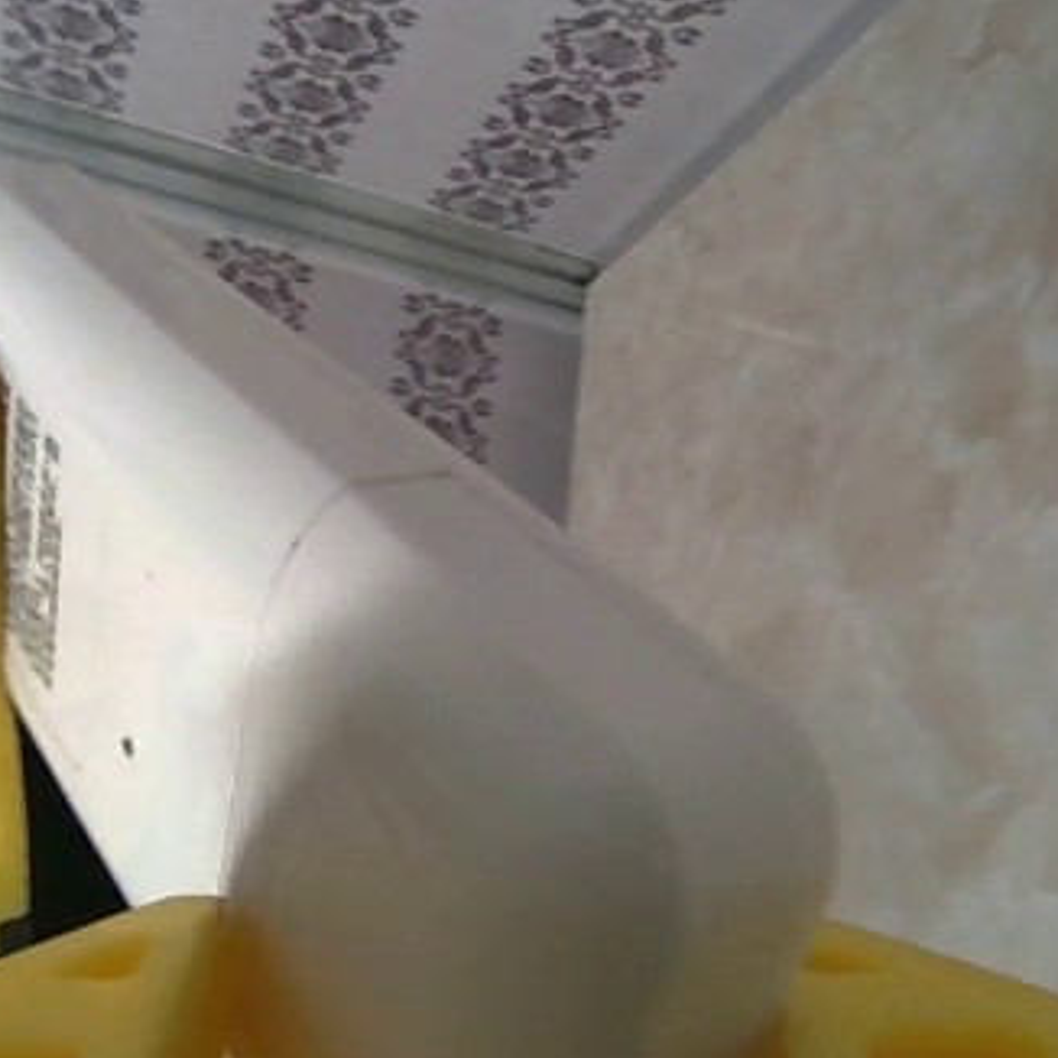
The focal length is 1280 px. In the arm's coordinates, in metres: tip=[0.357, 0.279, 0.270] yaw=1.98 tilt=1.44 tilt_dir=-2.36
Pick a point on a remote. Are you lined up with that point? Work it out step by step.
Remote: pixel (517, 825)
Going straight down, the gripper lands: right of the picture
Gap right in the picture ≈ 0.032 m (as if seen from straight overhead; perspective puts the point's pixel left of the landing spot)
Gap up in the picture ≈ -0.005 m
Picture right, in the arm's axes = (cos(yaw), sin(yaw)) = (cos(1.98), sin(1.98)) = (-0.398, 0.917)
Picture up, in the arm's axes = (-sin(yaw), cos(yaw)) = (-0.917, -0.398)
Move = gap right × picture right + gap up × picture up = 0.032 × (-0.398, 0.917) + (-0.005) × (-0.917, -0.398) = (-0.008, 0.031) m
Goal = tip + move = (0.357, 0.279) + (-0.008, 0.031) = (0.349, 0.310) m
Distance to move = √((-0.008)² + 0.031²) = 0.032 m
Lined up (within 0.02 m)? 0.032 ≥ 0.02, so no
